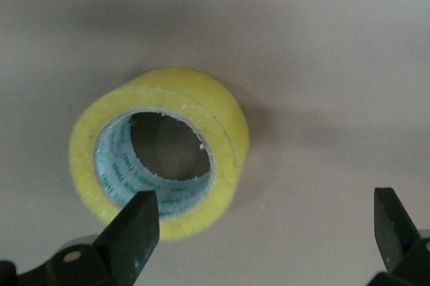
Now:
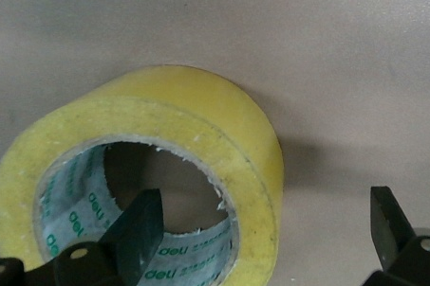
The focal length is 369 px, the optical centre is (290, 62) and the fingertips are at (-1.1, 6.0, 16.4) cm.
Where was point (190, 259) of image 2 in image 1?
[190, 192]
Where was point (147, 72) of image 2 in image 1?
[154, 71]
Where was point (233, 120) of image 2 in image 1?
[207, 96]
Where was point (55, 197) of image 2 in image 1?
[104, 151]
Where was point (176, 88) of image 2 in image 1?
[171, 79]
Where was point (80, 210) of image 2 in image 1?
[118, 163]
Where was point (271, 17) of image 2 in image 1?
[231, 31]
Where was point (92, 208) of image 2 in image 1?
[126, 163]
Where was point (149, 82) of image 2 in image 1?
[155, 76]
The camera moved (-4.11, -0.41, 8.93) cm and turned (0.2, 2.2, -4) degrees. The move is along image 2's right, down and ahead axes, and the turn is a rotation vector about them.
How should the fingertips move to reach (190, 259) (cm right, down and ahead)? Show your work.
In image 1: (190, 192)
Lens distortion: small
With the camera's turn undone = (190, 192) rotated by (-0.2, -2.2, 4) degrees = (165, 187)
Parallax in y = 187 - 259 = -72 px
Pixels from centre = 187 - 62 = 125 px
Depth = (focal length × move down - pixels from centre × move ahead) / parallax = (369 × (-0.41) - 125 × 8.93) / (-72) = (-151.29 - 1116.25) / (-72) = -1267.54 / (-72) = 17.6 cm
Right of the camera ≈ -4.9 cm
Down from the camera ≈ 9.6 cm
From the fingertips = (right, down, depth) - fingertips = (-4.9, 9.6, 17.6) - (-1.1, 6.0, 16.4) = (-3.8, 3.6, 1.2) cm
Between the fingers? no
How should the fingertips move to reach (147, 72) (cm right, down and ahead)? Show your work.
In image 1: (154, 71)
Lens distortion: small
With the camera's turn undone = (154, 71) rotated by (-0.2, -2.2, 4) degrees = (137, 62)
Parallax in x = 137 - 147 = -10 px
Pixels from centre = 137 - 290 = -153 px
Depth = (focal length × move right - pixels from centre × move ahead) / parallax = (369 × (-4.11) - (-153) × 8.93) / (-10) = (-1516.59 - (-1366.29)) / (-10) = -150.3 / (-10) = 15.0 cm
Right of the camera = (x - centre x) × depth / focal length = (147 - 290) × 15.0 / 369 = -5.8 cm
Down from the camera = (y - centre y) × depth / focal length = (72 - 62) × 15.0 / 369 = 0.4 cm
From the fingertips = (right, down, depth) - fingertips = (-5.8, 0.4, 15.0) - (-1.1, 6.0, 16.4) = (-4.7, -5.6, -1.4) cm
Between the fingers? no
